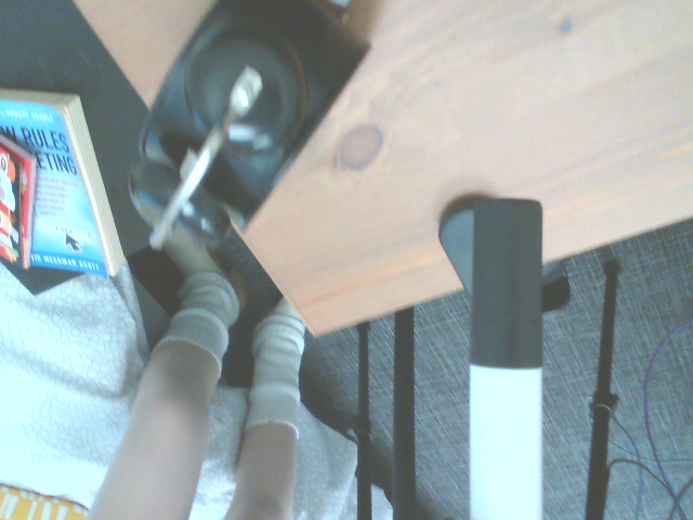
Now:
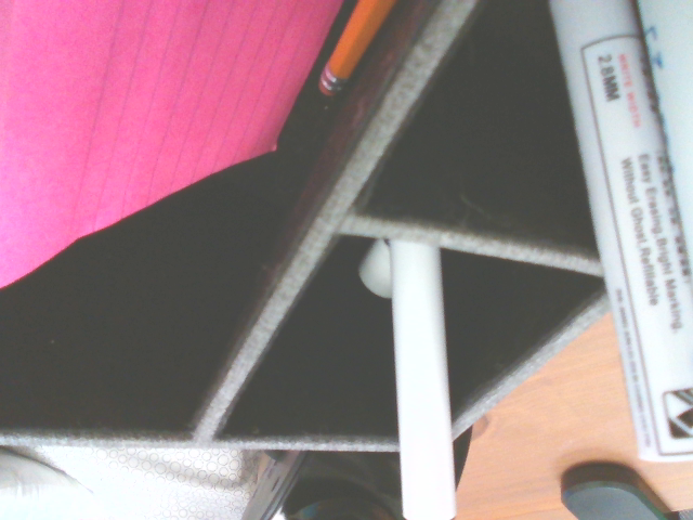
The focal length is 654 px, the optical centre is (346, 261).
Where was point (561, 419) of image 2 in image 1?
[446, 137]
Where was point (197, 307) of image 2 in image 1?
out of view
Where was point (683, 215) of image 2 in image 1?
out of view
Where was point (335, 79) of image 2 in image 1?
out of view
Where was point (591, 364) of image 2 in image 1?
[477, 62]
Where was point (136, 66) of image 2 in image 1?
out of view
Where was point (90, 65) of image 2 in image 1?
out of view
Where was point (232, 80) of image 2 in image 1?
out of view
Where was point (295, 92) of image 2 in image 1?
out of view
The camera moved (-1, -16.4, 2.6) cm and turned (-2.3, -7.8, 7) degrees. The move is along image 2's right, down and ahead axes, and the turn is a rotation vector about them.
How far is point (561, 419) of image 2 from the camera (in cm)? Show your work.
Match in image 1: (446, 137)
Lens distortion: small
Corrected for the turn = (446, 137) rotated by (2.3, 7.8, -7) degrees = (522, 88)
Parallax in y = 88 - 419 = -331 px
Pixels from centre = 88 - 261 = -173 px
Depth = (focal length × move down - pixels from centre × move ahead) / parallax = (654 × (-16.4) - (-173) × 2.6) / (-331) = (-10725.6 - (-449.8)) / (-331) = -10275.8 / (-331) = 31.0 cm
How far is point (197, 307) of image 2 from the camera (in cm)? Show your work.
Match in image 1: out of view, so can't triangulate
Depth ≈ 19.5 cm
